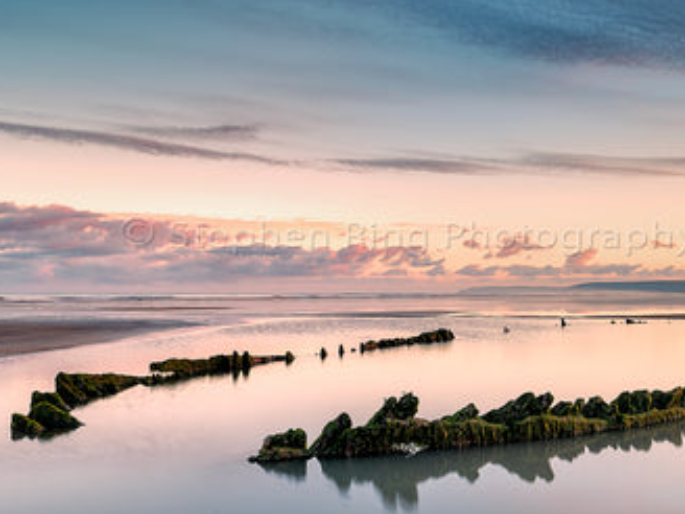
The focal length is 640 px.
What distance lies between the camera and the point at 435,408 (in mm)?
15933

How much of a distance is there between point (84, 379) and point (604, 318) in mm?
39533

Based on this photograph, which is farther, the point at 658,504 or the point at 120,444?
the point at 120,444

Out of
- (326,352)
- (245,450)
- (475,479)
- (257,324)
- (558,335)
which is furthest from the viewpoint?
(257,324)

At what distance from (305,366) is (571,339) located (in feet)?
50.9

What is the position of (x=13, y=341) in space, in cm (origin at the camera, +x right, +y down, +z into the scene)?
(-1635, 441, 3533)

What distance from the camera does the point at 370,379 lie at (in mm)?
20780

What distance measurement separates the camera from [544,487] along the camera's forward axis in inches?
386

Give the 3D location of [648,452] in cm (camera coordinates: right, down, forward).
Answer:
(602, 388, 1162)

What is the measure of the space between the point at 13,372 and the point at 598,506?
2083 cm

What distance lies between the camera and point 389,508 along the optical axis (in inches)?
364

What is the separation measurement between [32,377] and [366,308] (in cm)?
5785

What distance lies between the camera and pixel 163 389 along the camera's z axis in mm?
20345

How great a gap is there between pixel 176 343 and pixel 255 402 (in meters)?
17.5

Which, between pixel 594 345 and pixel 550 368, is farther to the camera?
pixel 594 345

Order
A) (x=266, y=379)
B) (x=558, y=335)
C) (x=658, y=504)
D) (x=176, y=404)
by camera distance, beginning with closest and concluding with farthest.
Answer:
(x=658, y=504) → (x=176, y=404) → (x=266, y=379) → (x=558, y=335)

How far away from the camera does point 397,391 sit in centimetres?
1834

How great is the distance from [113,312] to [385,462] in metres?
66.0

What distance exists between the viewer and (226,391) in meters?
19.5

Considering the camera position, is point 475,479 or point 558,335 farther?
point 558,335

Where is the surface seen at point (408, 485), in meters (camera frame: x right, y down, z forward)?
(1.10, 3.77, 10.27)

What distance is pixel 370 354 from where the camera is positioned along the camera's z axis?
27.7 meters

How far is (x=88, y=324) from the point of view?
49561mm
